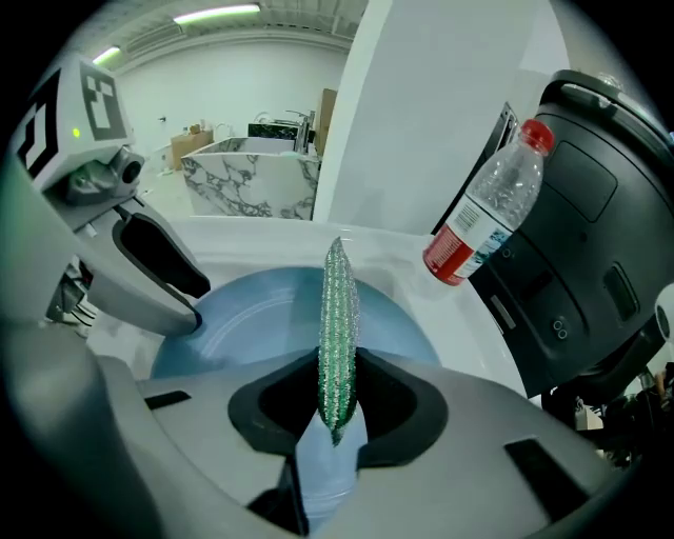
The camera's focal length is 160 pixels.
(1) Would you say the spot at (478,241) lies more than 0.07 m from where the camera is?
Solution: yep
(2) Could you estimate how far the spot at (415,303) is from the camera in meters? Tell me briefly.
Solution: I'd estimate 0.189 m.
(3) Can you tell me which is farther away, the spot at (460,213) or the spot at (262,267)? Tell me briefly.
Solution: The spot at (262,267) lies farther out.
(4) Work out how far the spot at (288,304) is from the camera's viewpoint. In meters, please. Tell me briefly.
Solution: Approximately 0.156 m.
